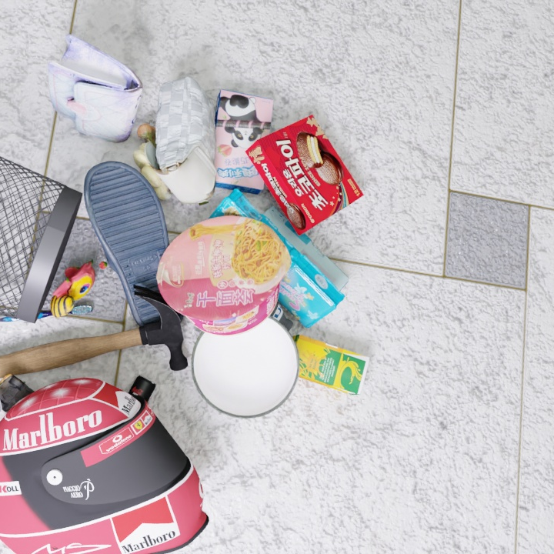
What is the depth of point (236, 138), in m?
1.092
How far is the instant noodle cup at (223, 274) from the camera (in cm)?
98.4
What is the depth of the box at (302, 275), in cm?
107.5
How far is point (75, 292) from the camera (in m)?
0.977
